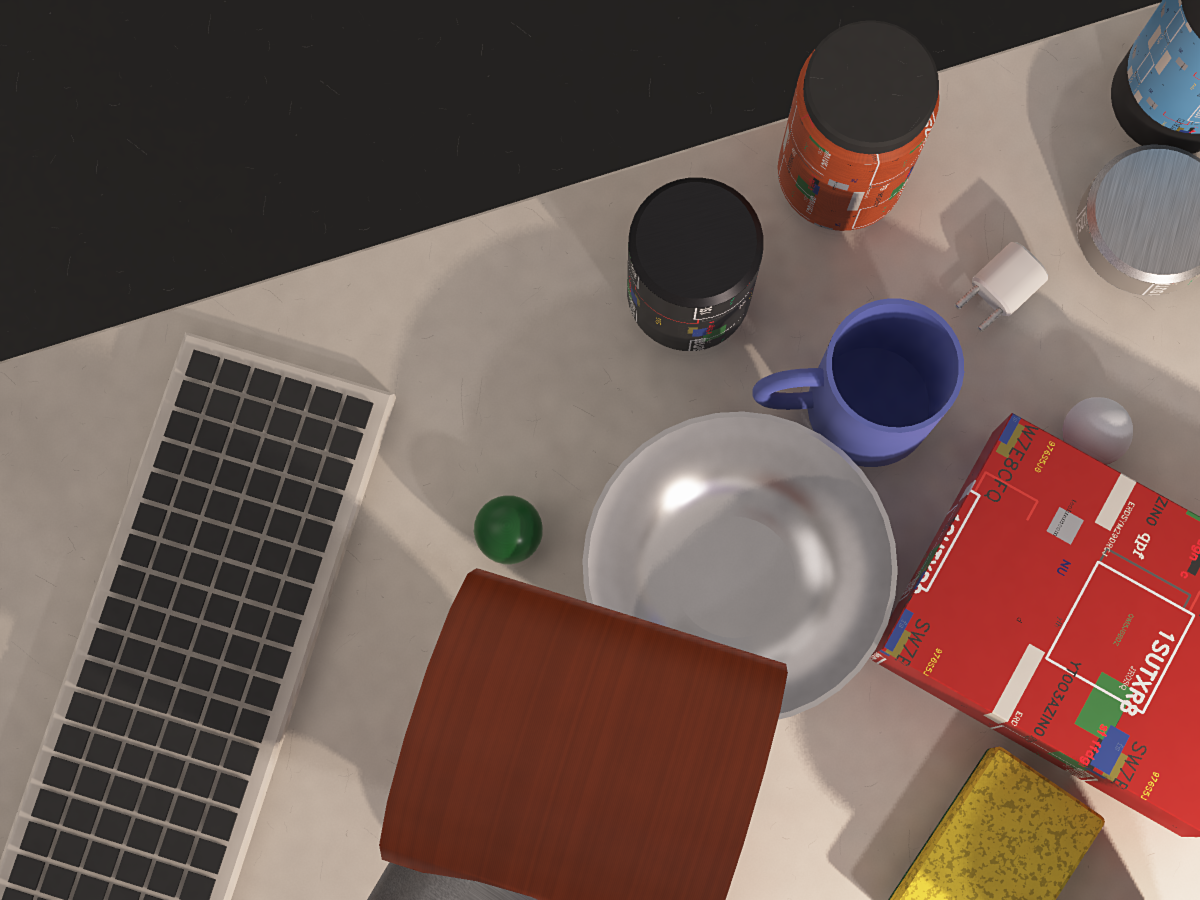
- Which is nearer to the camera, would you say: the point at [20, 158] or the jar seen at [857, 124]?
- the jar seen at [857, 124]
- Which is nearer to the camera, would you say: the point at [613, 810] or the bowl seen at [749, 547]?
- the point at [613, 810]
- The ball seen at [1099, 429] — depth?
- 112.5 cm
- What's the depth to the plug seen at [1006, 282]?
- 116.0 cm
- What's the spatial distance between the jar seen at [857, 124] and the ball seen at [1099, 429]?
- 23.3 cm
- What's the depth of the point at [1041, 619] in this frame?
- 108.5 cm
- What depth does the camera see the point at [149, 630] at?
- 113.0 cm
